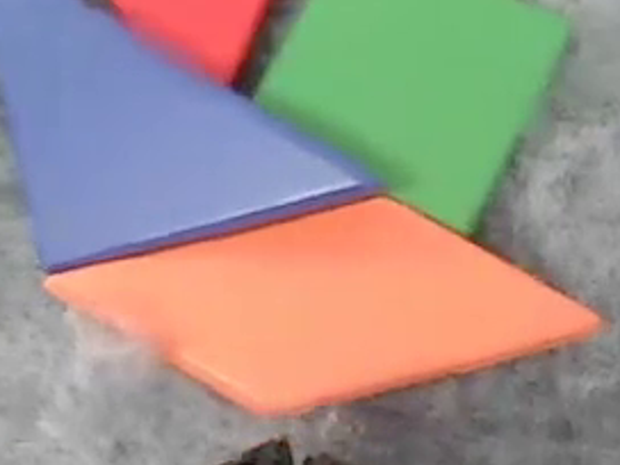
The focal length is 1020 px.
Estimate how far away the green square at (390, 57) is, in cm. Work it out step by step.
Physical span ≈ 3.6 cm
Edge pixels: (301, 10), (524, 130)
Apparent span = sqrt((524 - 301)^2 + (130 - 10)^2) = 253 px
Distance from the camera = focal length * physical span / apparent span = 1020 * 3.6 / 253 = 14.5 cm
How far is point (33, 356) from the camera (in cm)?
14.1
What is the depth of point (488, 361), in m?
0.138
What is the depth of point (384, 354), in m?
0.135
